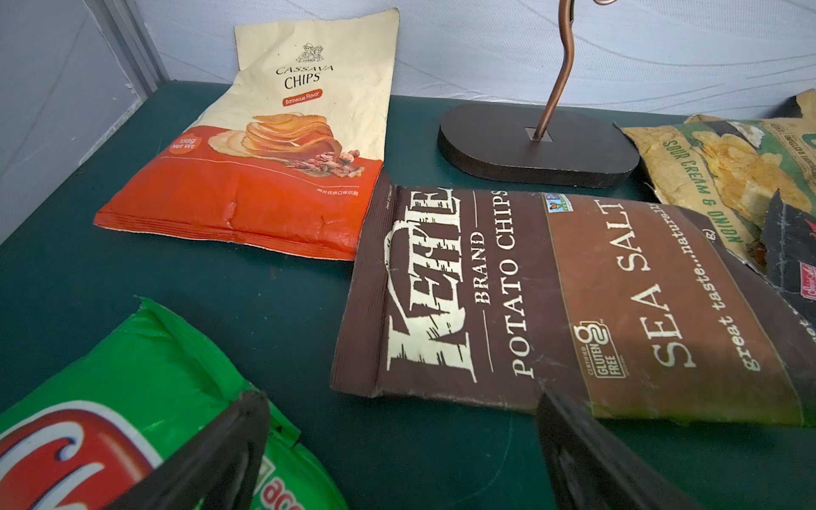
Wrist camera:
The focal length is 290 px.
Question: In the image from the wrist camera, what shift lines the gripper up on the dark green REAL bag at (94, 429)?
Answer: To aim the arm at the dark green REAL bag at (94, 429), jog it 12.9 cm to the left and 2.9 cm down.

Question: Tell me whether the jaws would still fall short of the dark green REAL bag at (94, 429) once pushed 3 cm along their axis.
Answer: No

